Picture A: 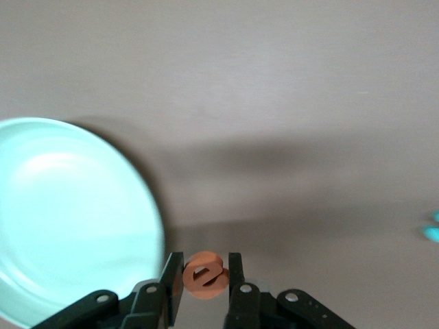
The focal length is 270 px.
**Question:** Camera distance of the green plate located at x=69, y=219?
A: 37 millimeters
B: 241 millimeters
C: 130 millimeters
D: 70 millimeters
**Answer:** B

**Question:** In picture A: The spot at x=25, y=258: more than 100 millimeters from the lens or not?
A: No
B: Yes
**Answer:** B

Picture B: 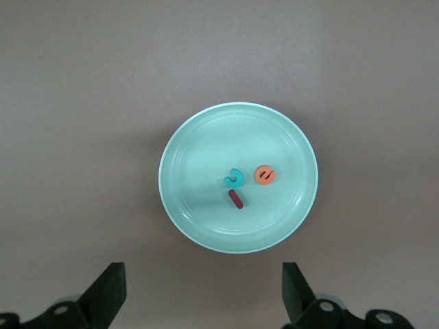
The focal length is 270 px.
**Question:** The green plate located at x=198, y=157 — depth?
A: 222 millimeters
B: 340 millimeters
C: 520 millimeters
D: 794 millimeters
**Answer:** B

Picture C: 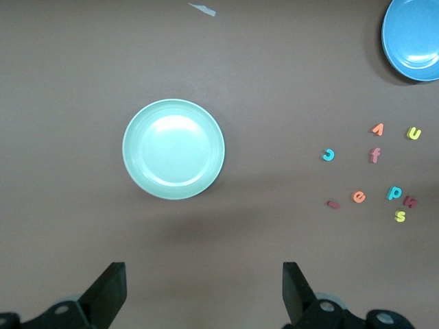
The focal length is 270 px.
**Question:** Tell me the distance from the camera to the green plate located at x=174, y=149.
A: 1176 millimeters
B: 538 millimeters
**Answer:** B

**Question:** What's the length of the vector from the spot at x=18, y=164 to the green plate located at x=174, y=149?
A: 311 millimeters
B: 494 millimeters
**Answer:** A

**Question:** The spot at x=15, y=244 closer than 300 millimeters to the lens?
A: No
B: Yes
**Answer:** A

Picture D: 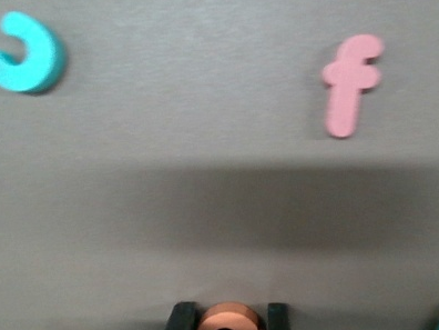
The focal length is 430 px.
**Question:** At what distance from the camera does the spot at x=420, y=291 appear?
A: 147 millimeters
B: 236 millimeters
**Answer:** A

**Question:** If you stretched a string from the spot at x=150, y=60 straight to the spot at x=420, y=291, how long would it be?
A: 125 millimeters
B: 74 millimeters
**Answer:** A

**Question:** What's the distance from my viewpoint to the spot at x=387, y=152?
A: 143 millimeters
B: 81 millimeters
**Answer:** A

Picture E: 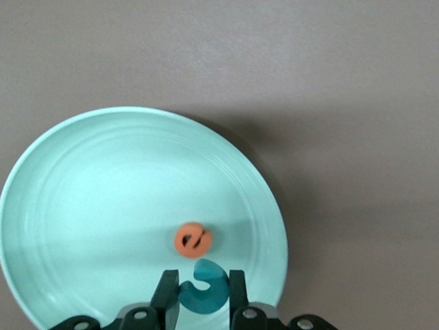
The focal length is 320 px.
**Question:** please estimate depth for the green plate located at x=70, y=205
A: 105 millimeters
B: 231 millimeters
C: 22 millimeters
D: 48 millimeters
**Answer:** B

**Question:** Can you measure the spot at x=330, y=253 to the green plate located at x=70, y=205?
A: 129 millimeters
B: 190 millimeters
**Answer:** B

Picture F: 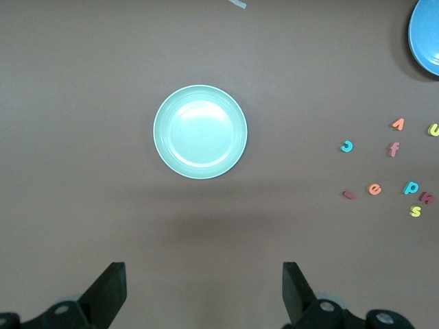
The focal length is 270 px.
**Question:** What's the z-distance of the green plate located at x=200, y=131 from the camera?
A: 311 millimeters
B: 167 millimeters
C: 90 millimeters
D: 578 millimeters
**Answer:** D

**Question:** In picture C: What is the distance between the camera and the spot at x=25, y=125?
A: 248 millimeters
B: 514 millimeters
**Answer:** B

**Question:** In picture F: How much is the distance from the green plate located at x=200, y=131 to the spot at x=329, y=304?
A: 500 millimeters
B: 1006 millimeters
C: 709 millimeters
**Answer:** A

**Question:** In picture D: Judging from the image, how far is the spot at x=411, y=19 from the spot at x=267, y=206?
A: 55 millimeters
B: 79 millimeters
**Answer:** B

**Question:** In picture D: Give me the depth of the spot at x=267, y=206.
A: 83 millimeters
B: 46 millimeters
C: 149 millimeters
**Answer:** C

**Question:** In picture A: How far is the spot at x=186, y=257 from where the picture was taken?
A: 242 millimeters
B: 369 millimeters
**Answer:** A

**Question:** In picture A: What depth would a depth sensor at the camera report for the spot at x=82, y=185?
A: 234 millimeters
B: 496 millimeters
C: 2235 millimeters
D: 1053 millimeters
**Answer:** A

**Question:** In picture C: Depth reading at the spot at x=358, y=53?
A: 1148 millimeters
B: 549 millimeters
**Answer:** B

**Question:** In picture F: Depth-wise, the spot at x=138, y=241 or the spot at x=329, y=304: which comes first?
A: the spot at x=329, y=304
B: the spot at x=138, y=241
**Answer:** A

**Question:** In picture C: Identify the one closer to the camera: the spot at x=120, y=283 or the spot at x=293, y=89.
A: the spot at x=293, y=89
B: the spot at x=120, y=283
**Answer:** B

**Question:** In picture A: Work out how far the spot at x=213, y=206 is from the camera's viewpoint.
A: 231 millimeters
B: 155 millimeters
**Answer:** A

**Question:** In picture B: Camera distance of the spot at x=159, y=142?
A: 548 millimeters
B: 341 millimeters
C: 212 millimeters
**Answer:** B

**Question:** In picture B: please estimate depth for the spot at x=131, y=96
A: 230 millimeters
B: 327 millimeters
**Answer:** B

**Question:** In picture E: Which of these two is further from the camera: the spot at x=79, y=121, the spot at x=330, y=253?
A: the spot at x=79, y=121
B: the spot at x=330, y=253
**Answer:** B

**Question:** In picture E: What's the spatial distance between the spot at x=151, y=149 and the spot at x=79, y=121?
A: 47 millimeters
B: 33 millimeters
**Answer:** A

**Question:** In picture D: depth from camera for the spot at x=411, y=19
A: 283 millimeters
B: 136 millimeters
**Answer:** B

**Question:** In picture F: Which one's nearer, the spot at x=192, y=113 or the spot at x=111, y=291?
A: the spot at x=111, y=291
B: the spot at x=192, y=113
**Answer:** A

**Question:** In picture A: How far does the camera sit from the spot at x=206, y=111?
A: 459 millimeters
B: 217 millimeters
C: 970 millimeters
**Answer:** B

